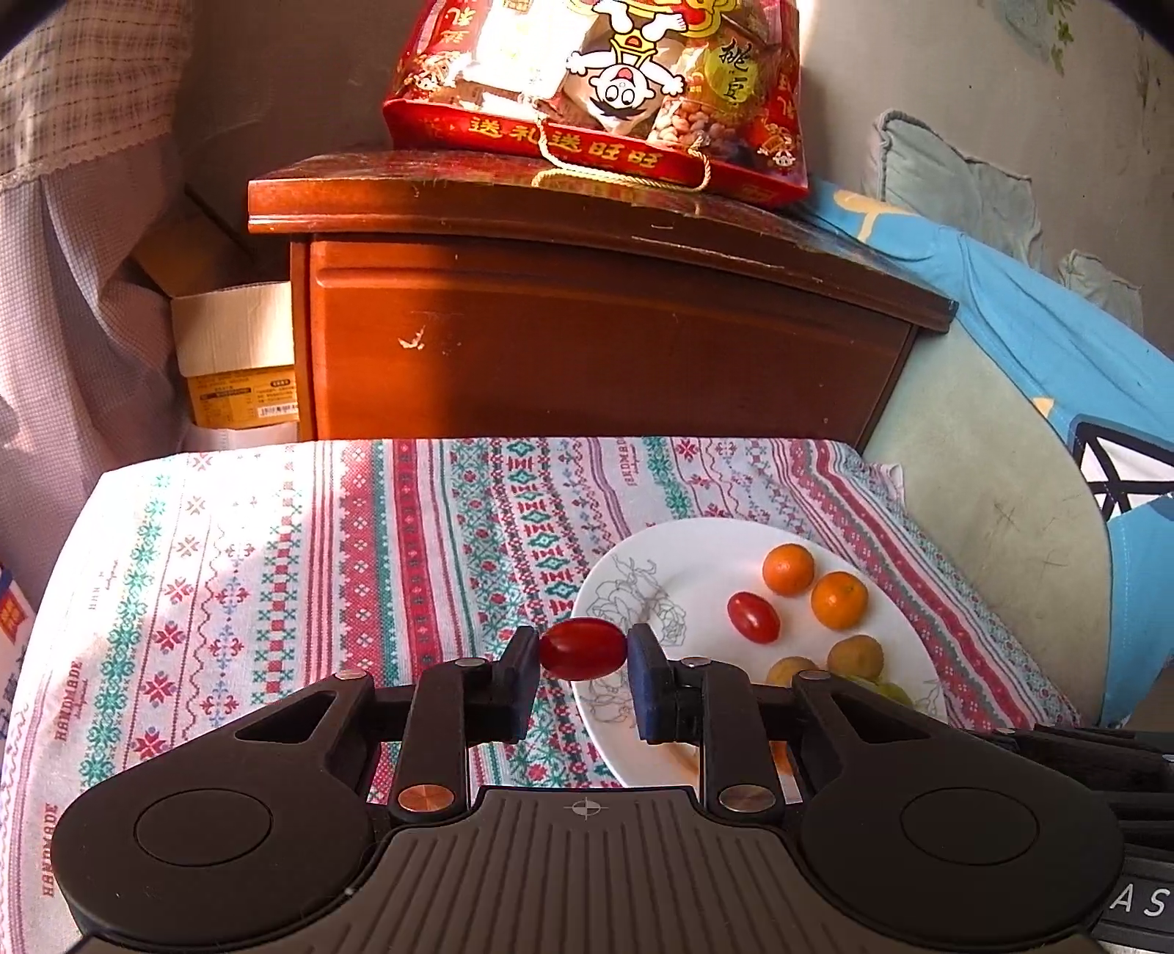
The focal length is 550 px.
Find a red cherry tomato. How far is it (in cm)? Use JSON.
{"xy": [582, 648], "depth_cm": 14.2}
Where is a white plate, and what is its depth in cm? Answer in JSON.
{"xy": [683, 558], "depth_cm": 29.2}
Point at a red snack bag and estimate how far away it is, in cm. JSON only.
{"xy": [602, 89], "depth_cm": 36.5}
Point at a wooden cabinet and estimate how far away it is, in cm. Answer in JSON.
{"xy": [588, 331], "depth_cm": 31.6}
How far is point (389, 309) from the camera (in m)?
0.278
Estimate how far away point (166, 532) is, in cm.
23.1
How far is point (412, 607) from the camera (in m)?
0.241
